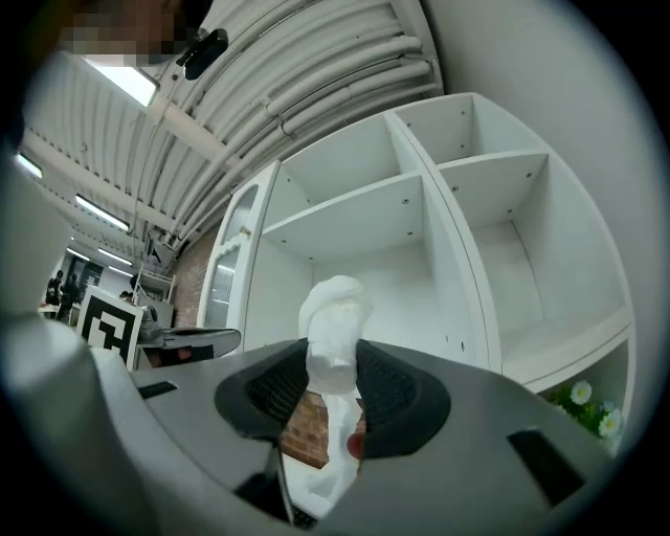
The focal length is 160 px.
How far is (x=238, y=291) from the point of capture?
0.321 m

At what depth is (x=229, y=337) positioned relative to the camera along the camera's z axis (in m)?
0.172

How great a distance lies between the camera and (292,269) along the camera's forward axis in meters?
0.476

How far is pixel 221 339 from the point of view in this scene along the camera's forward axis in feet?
0.529

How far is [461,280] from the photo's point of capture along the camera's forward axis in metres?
0.164

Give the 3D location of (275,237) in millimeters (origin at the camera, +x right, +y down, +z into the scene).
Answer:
(-154, -73, 400)

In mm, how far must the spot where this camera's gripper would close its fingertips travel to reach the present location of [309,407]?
587

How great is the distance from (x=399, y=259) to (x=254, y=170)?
54.67 inches

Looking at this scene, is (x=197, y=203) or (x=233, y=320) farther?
(x=197, y=203)

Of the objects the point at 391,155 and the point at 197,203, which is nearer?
the point at 391,155

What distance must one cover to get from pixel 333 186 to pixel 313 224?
1.121 feet

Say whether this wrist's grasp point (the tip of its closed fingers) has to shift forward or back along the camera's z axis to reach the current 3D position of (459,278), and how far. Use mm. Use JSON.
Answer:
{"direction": "forward", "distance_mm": 65}

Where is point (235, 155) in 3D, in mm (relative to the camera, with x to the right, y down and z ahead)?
(-849, -939, 1068)

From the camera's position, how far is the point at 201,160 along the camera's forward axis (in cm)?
127.0

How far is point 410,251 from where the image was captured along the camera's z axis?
0.426 metres

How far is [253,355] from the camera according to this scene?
7.8cm

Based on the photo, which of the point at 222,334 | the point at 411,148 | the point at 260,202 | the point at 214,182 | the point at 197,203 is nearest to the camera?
the point at 222,334

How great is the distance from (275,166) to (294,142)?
72.8 cm

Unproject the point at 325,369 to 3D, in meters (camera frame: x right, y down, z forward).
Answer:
(-0.007, 0.075, 0.102)

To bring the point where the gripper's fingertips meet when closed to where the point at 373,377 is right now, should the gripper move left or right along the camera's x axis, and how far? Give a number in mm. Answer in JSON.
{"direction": "right", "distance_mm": 32}

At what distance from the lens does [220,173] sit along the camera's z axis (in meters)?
1.208

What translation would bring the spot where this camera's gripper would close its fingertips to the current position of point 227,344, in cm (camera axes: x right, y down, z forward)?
(-13.0, 5.0, 6.2)

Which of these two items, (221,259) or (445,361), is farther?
(221,259)

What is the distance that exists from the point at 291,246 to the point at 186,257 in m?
2.938

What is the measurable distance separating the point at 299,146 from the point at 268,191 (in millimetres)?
855

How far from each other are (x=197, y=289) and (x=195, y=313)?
268mm

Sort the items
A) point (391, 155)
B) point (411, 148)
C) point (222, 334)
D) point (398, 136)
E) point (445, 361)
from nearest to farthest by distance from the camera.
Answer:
point (445, 361) < point (222, 334) < point (411, 148) < point (398, 136) < point (391, 155)
